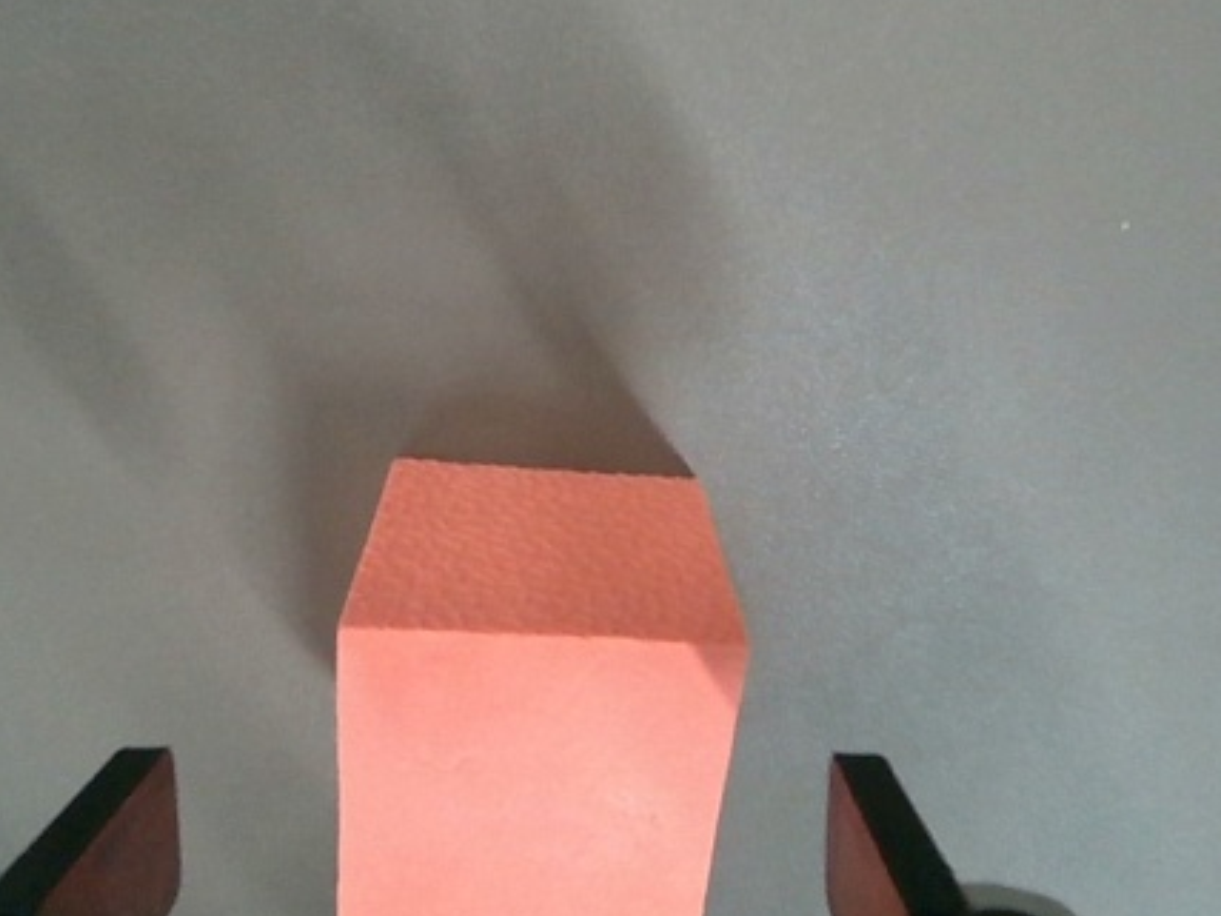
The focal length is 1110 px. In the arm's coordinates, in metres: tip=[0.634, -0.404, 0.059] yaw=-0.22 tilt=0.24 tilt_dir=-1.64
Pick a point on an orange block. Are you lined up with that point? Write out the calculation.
Orange block: pixel (540, 626)
Where the gripper would land: (502, 793)
Offset right in the image ≈ 0.006 m
Offset up in the image ≈ 0.026 m
Image right, in the arm's axes = (cos(yaw), sin(yaw)) = (cos(-0.22), sin(-0.22)) = (0.976, -0.218)
Image up, in the arm's axes = (-sin(yaw), cos(yaw)) = (0.218, 0.976)
Move = offset right * image right + offset up * image up = 0.006 * (0.976, -0.218) + 0.026 * (0.218, 0.976) = (0.012, 0.024) m
New position = tip + move = (0.634, -0.404) + (0.012, 0.024) = (0.646, -0.380) m
Distance to move = sqrt(0.012^2 + 0.024^2) = 0.027 m
Lined up (within 0.02 m)? 0.027 >= 0.02, so no
